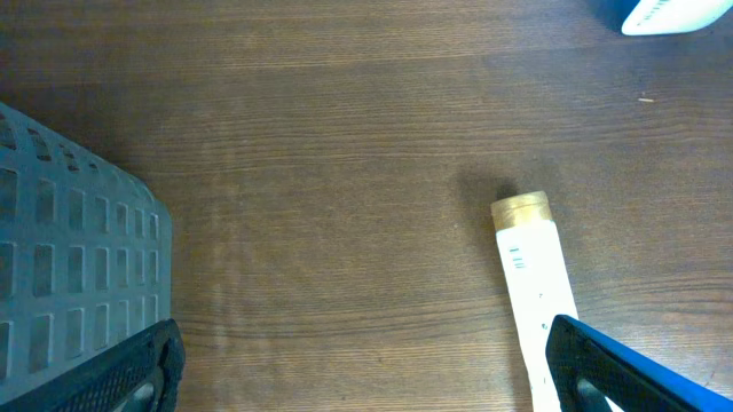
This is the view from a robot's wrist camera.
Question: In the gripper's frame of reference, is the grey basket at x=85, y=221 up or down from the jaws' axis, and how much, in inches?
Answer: 1.3 in down

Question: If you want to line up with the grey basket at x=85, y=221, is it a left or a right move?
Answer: Left

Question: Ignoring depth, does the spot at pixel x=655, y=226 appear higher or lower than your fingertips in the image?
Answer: Higher

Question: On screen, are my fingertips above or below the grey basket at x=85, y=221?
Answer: Below

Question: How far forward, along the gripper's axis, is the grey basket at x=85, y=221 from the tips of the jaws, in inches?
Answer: 4.8 in

